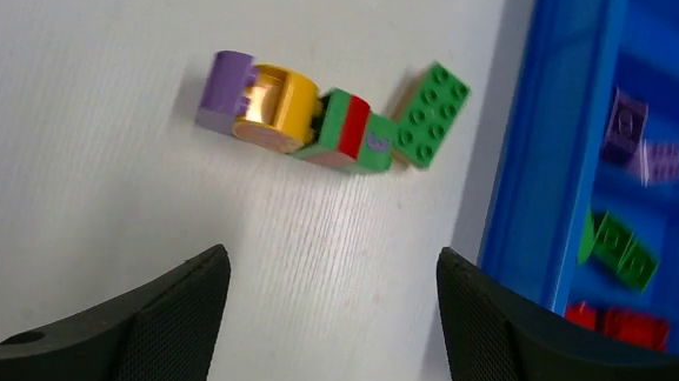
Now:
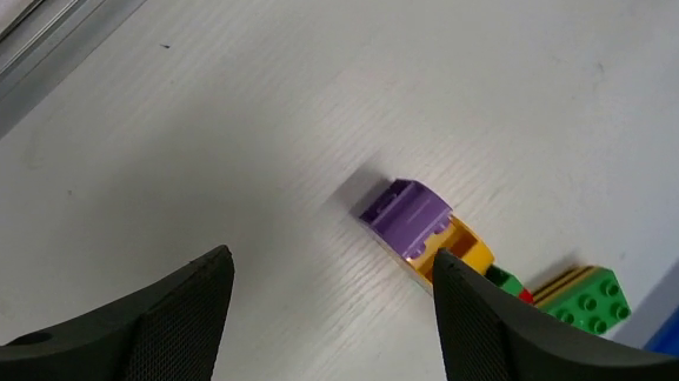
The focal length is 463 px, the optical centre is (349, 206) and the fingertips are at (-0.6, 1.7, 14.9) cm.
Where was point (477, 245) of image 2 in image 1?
[291, 77]
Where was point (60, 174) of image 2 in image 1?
out of view
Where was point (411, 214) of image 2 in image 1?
[224, 79]
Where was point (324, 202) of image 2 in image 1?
[168, 123]
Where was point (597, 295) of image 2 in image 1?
[433, 86]
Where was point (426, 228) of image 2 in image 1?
[241, 84]
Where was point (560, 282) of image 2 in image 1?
[406, 95]
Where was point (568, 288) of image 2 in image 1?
[414, 94]
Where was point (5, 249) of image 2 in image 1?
out of view
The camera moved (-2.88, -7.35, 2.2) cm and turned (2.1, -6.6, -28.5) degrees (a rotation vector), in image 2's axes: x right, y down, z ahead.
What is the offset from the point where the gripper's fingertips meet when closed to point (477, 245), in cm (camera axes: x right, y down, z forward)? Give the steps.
Match in image 1: (291, 77)
Lens distortion: small
With the camera's turn undone = (291, 77) rotated by (-2.1, 6.6, 28.5) degrees = (406, 96)
Disparity in y = 96 − 245 = -149 px
Pixels from centre = 96 − 206 = -110 px
Depth = (focal length × move down − pixels from centre × move ahead) / disparity = (463 × (-7.35) − (-110) × 2.2) / (-149) = (-3403.05 − (-242)) / (-149) = -3161.05 / (-149) = 21.2 cm
Right of the camera = (x − centre x) × depth / focal length = (477 − 349) × 21.2 / 463 = 5.9 cm
Down from the camera = (y − centre y) × depth / focal length = (245 − 206) × 21.2 / 463 = 1.8 cm
From the fingertips = (right, down, depth) − fingertips = (5.9, 1.8, 21.2) − (-0.6, 1.7, 14.9) = (6.5, 0.1, 6.3) cm
Between the fingers? no
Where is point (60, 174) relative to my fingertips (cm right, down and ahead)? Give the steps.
Match in image 1: out of view, so can't triangulate
Depth ≈ 23.4 cm
Right of the camera ≈ -14.8 cm
Down from the camera ≈ -1.7 cm
From the fingertips = (right, down, depth) − fingertips = (-14.8, -1.7, 23.4) − (-0.6, 1.7, 14.9) = (-14.2, -3.4, 8.5) cm
Between the fingers? no
